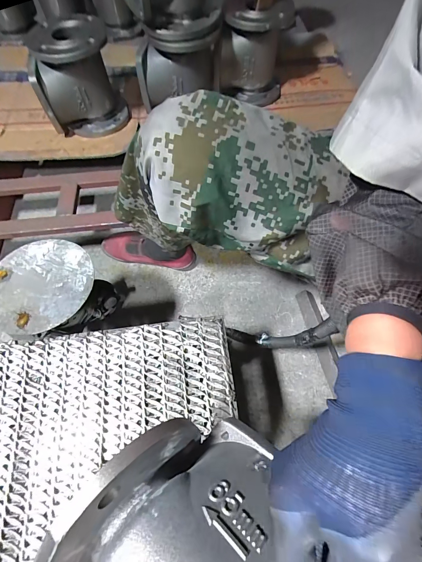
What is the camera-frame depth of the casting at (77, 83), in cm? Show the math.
Edge pixels: (58, 17), (93, 137)
Physical size across the line of sight: about 30.5 cm
Apparent size = sqrt((93 - 58)^2 + (137 - 17)^2) = 125 px
Focal length: about 290 px
Distance = focal length * physical size / apparent size = 290 * 30.5 / 125 = 70.8 cm
